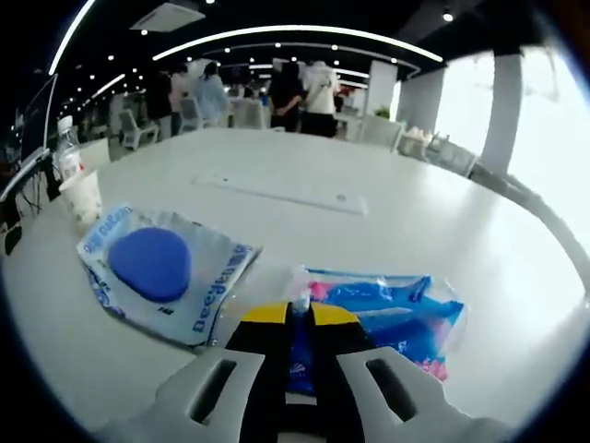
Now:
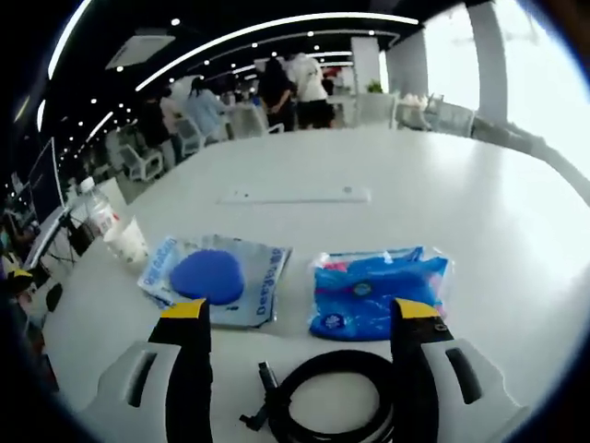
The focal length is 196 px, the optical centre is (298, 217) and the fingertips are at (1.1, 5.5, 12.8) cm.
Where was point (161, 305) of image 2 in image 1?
[92, 281]
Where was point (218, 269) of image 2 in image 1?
[164, 254]
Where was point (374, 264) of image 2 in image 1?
[365, 292]
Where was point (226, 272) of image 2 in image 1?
[171, 261]
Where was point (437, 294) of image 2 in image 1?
[441, 347]
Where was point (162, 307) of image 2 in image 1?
[92, 283]
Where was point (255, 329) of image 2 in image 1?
[190, 351]
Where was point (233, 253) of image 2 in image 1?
[187, 239]
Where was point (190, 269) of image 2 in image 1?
[133, 246]
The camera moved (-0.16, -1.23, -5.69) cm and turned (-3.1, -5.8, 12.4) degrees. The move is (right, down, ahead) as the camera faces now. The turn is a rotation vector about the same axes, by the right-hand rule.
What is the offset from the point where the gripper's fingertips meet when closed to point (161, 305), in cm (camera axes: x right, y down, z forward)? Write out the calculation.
Same point in image 1: (92, 281)
Lens distortion: too large to triangulate
Depth by eye ≈ 17.8 cm
Right of the camera ≈ -16.8 cm
Down from the camera ≈ 10.8 cm
From the fingertips = (right, down, depth) − fingertips = (-16.8, 10.8, 17.8) − (1.1, 5.5, 12.8) = (-17.9, 5.3, 5.0) cm
Would the fingertips close on that exact spot? no
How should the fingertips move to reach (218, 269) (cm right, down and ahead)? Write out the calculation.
Same point in image 1: (164, 254)
Lens distortion: too large to triangulate
Depth by eye ≈ 21.4 cm
Right of the camera ≈ -9.5 cm
Down from the camera ≈ 6.1 cm
From the fingertips = (right, down, depth) − fingertips = (-9.5, 6.1, 21.4) − (1.1, 5.5, 12.8) = (-10.6, 0.6, 8.6) cm
Would the fingertips close on that exact spot? no
